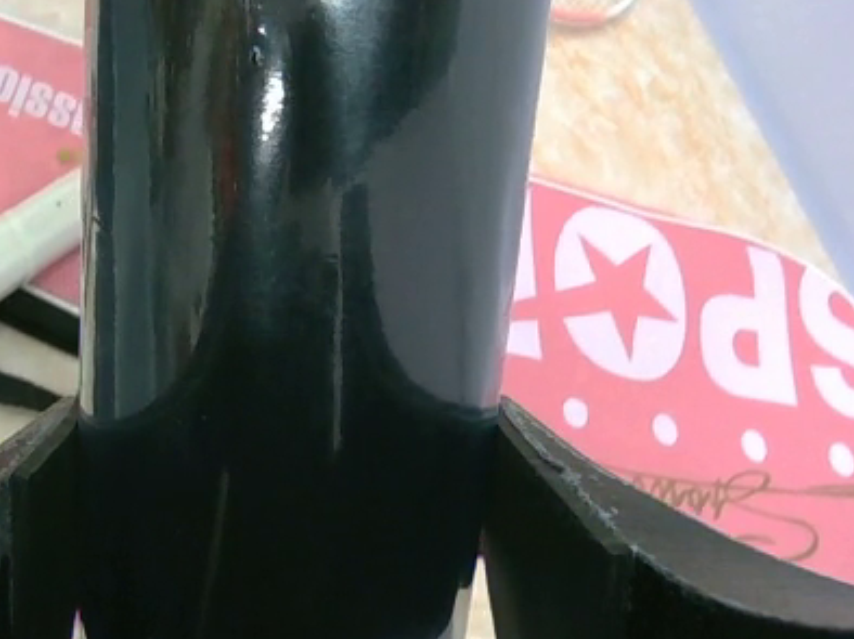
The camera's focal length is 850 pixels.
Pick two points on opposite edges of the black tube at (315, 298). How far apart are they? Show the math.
Physical size ≈ 5.6 cm
Endpoints: (85, 294), (507, 302)
Size in pixels = √((507 − 85)² + (302 − 294)²) = 422 px
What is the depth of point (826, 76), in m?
0.60
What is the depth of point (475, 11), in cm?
9.8
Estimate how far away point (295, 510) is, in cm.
10.6
